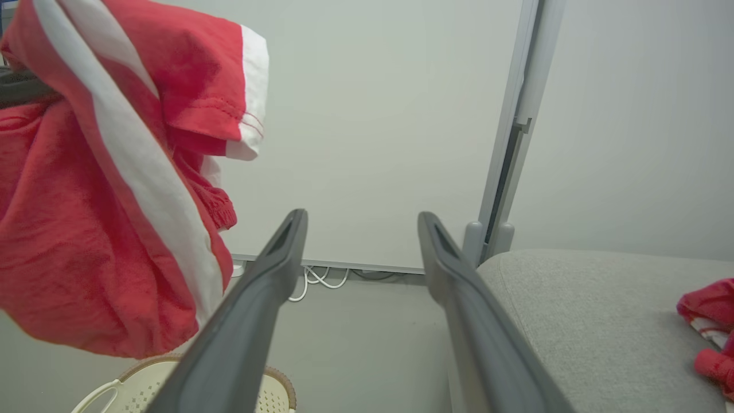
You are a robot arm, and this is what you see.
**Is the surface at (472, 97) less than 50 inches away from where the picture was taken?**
yes

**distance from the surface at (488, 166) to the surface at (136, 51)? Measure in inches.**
It's about 25.8 inches.

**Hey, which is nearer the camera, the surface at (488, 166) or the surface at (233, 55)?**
Closer: the surface at (233, 55)

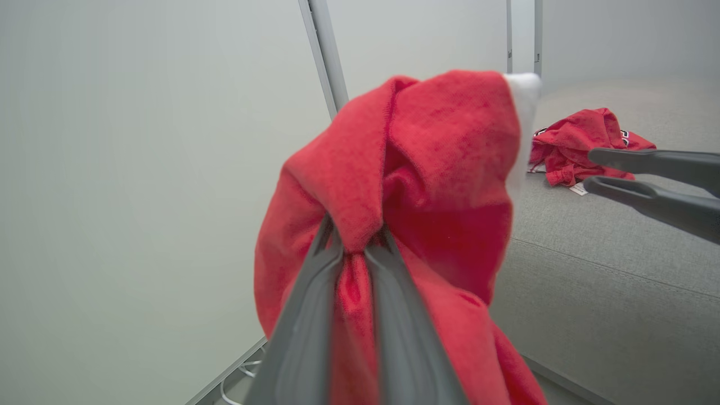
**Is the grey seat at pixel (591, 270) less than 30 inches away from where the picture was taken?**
yes

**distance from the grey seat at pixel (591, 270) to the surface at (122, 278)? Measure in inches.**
It's about 28.5 inches.

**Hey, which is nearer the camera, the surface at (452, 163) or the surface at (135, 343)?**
Closer: the surface at (452, 163)

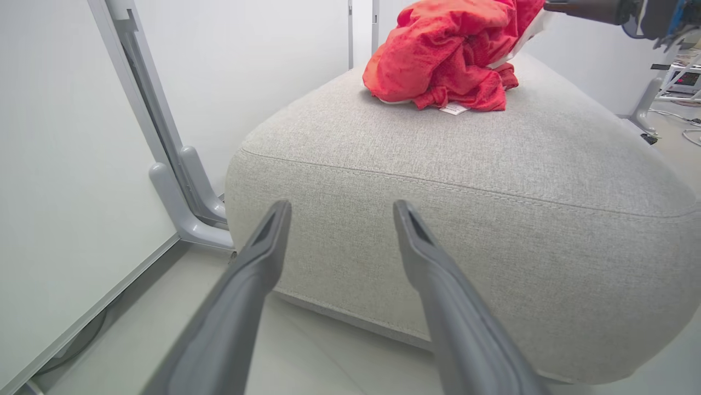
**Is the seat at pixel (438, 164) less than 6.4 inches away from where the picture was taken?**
no

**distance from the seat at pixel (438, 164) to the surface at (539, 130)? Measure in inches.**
It's about 4.9 inches.

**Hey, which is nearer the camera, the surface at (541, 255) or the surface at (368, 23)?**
Closer: the surface at (541, 255)

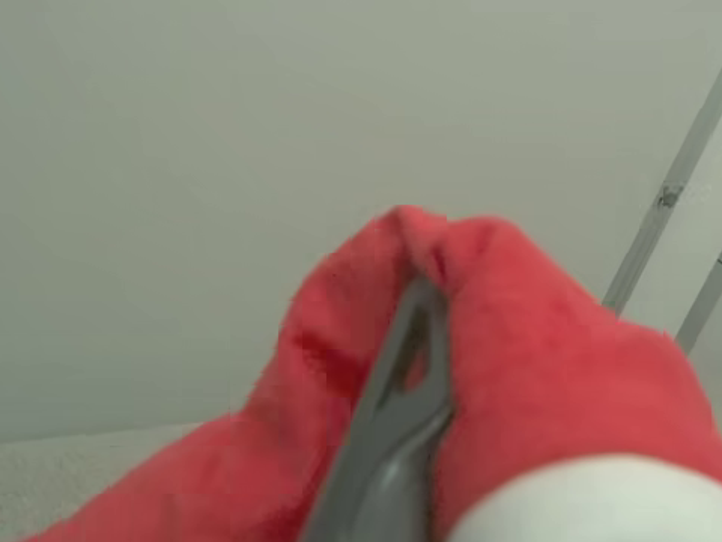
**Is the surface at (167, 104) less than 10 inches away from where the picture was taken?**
no

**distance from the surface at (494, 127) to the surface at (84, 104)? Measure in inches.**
It's about 16.6 inches.

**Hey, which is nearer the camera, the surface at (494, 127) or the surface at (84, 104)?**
Closer: the surface at (84, 104)

